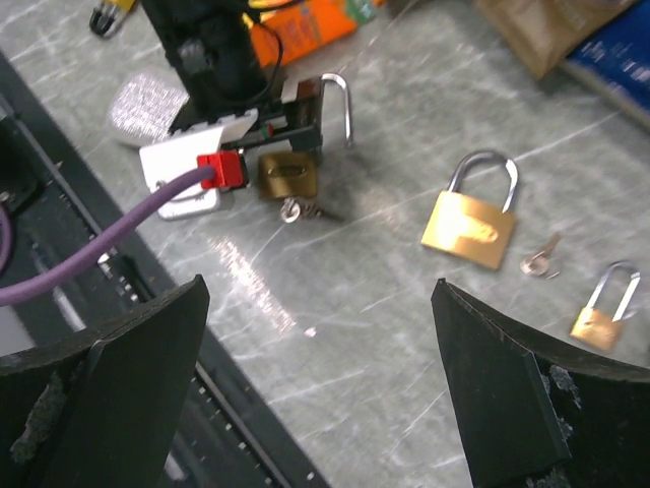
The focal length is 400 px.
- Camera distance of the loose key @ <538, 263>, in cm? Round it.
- roughly 34 centimetres
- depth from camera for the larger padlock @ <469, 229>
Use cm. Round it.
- roughly 34 centimetres
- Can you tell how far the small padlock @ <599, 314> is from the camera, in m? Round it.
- roughly 0.31 metres
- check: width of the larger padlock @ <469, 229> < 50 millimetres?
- no
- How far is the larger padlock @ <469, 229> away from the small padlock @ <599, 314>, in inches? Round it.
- roughly 5 inches
